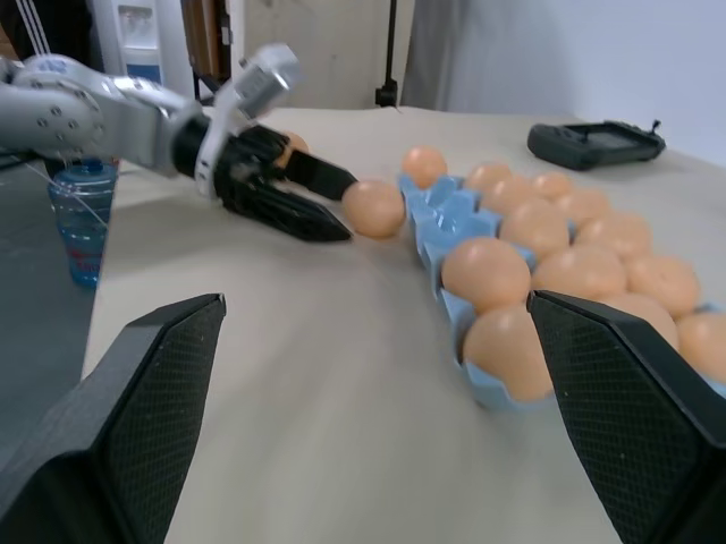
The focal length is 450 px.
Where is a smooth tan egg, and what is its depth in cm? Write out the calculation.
Pixel: (503, 346)
Endpoints: (490, 312), (517, 401)
Span in pixels = √((517 − 490)² + (401 − 312)²) = 93 px
True span ≈ 3.7 cm
Distance = focal length × true span / span in pixels = 450 × 3.7 / 93 = 17.9 cm
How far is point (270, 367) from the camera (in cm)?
20.5
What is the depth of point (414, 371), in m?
0.213
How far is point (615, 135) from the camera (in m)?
0.647
